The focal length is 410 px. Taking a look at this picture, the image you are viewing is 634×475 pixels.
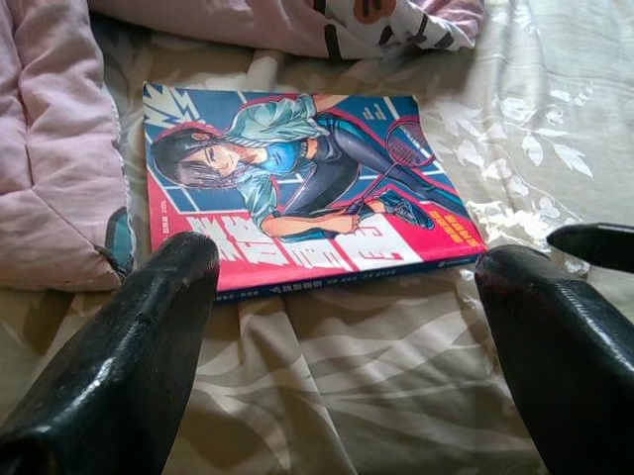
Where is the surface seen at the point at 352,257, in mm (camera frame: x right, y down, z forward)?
(16, 11, 232)

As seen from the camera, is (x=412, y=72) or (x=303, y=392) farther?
(x=412, y=72)

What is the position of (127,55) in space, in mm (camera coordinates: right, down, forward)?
(-145, -134, 286)

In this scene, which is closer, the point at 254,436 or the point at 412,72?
the point at 254,436

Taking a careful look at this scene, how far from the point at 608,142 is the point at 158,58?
41.8 cm

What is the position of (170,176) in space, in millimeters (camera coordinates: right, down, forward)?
(-89, -36, 228)

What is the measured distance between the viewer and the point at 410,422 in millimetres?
230

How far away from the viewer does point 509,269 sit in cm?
8.6

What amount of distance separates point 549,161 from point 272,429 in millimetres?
317

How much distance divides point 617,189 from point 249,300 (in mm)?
346

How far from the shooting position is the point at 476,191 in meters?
0.31

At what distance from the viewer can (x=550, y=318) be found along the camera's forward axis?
6.9 centimetres

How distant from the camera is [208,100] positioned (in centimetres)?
25.9

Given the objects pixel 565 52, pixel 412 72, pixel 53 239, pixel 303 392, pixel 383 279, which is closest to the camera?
pixel 53 239

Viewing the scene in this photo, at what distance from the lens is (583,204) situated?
33.3cm

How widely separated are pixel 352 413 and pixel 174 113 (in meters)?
0.21

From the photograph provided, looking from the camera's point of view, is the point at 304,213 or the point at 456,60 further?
the point at 456,60

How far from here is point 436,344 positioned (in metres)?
0.24

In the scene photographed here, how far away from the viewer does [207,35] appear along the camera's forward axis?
294mm

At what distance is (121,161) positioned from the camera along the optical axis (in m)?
0.23

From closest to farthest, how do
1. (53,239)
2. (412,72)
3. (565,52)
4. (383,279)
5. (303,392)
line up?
(53,239) → (303,392) → (383,279) → (412,72) → (565,52)

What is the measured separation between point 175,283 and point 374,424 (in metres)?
0.19

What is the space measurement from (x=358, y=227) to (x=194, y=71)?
172 mm
